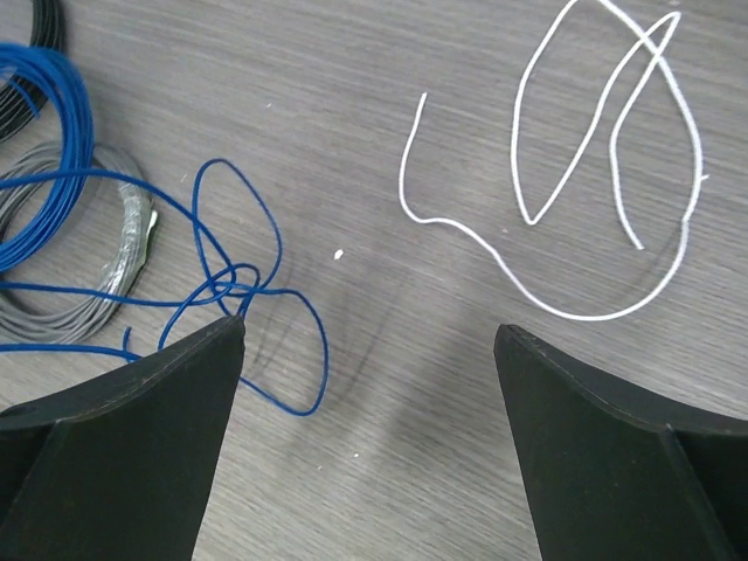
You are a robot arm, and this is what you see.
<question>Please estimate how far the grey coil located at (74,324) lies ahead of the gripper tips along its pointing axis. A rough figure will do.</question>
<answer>about 5 centimeters</answer>
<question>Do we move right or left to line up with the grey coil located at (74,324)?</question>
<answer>left</answer>
